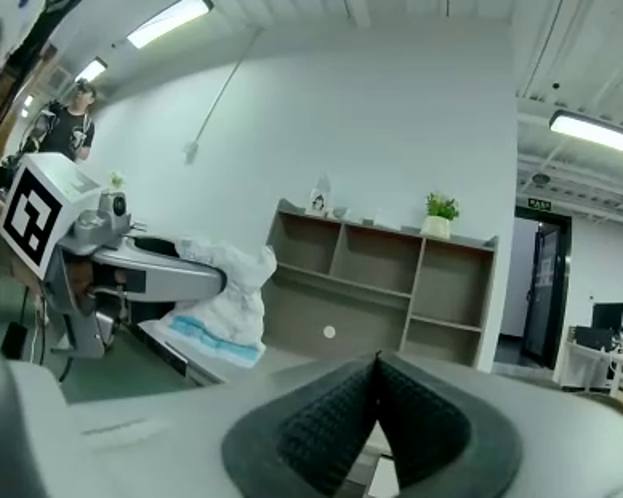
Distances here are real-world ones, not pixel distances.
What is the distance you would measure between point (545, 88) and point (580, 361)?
331.6 cm

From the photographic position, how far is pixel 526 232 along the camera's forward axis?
3105 millimetres

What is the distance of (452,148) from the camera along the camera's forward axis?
86.5 cm

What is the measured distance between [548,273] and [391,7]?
12.372 feet

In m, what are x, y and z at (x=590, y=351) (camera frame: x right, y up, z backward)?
(2.865, -1.234, -1.433)

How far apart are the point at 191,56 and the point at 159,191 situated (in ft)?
5.10

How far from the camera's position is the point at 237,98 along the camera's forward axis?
151.4 cm

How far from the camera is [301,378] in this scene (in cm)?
8.9

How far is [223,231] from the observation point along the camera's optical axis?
131.2 centimetres

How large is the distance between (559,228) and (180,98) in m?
4.80

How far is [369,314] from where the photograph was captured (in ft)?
3.00

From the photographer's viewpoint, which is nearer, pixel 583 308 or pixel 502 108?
pixel 502 108

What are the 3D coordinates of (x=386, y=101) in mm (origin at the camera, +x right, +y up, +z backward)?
(341, 732, -1034)

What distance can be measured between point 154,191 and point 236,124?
0.80 m

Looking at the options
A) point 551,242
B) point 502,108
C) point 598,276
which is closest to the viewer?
point 502,108

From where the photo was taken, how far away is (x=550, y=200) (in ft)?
6.24

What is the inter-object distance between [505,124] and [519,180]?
2083 mm

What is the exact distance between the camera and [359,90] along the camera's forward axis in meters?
1.11

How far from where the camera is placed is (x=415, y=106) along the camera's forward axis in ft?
3.17

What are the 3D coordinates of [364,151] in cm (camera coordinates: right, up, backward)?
(22.7, 44.6, -103.4)

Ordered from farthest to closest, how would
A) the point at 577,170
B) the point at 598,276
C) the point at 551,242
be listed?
the point at 551,242 > the point at 598,276 > the point at 577,170

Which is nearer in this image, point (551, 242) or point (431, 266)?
point (431, 266)

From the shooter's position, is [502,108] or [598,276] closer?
[502,108]
